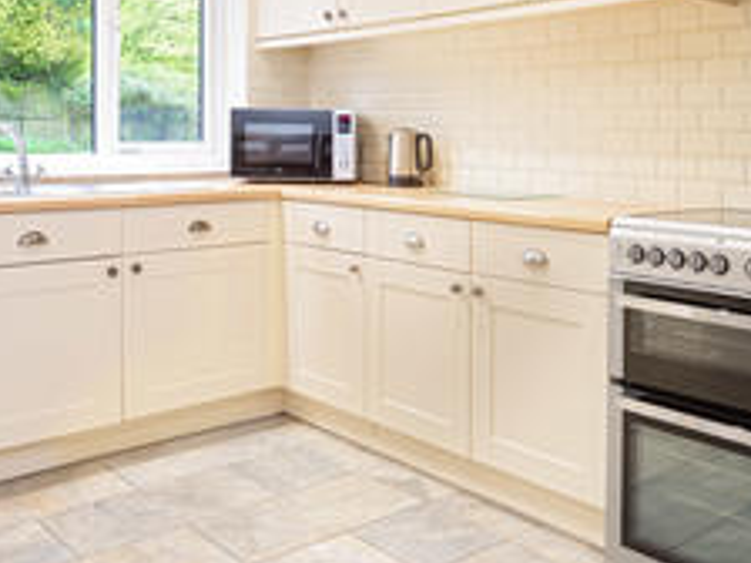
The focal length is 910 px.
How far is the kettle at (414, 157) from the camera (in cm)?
374.0
